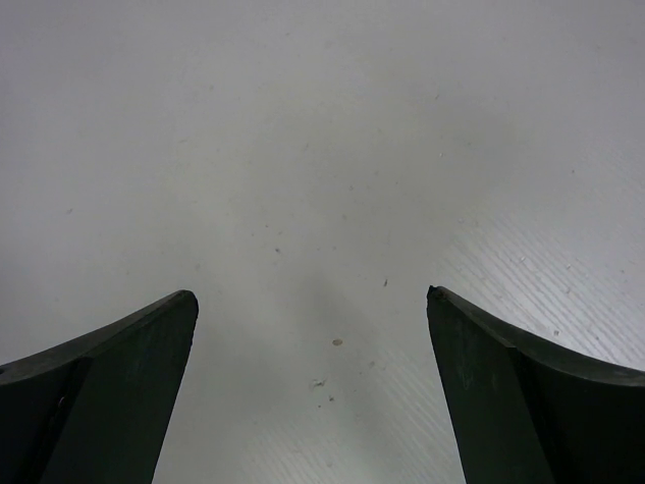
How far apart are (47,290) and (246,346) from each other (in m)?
0.156

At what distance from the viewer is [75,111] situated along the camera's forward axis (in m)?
0.315

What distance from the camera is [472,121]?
25.9cm

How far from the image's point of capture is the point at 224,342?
256 mm

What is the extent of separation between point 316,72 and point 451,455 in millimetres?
260

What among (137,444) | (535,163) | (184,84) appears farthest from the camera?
(184,84)

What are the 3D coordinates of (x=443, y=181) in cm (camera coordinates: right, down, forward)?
(7.7, -3.8, 25.4)

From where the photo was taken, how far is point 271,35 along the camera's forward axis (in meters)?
0.299

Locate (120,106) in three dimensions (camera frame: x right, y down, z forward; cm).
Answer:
(-15.5, -10.4, 30.9)

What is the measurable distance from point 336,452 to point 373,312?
0.084 meters

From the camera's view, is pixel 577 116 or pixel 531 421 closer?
pixel 531 421

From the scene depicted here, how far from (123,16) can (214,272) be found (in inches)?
9.06

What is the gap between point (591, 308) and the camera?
0.226 metres

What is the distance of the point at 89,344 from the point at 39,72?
33.7cm

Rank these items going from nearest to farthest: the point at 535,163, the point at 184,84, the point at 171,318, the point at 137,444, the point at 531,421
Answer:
1. the point at 531,421
2. the point at 137,444
3. the point at 171,318
4. the point at 535,163
5. the point at 184,84

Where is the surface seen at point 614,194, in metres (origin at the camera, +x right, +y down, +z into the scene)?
(0.174, -0.028, 0.236)

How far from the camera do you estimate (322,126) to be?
0.277 m

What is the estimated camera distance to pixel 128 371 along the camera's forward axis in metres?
0.101

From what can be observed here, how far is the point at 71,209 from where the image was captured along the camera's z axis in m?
0.297

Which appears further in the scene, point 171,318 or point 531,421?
point 171,318

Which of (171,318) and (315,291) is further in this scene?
(315,291)

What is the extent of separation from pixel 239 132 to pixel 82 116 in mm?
134

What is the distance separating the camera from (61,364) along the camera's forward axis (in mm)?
81
